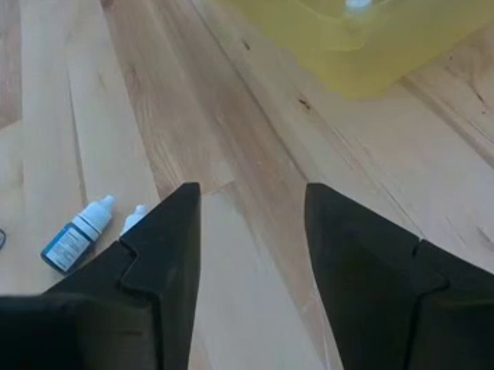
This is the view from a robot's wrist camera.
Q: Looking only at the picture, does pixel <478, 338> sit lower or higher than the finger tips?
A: Lower
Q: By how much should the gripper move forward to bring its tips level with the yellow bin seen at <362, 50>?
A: 13.3 cm
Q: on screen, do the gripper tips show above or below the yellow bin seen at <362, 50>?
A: Below
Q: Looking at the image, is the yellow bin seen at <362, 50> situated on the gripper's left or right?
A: Right
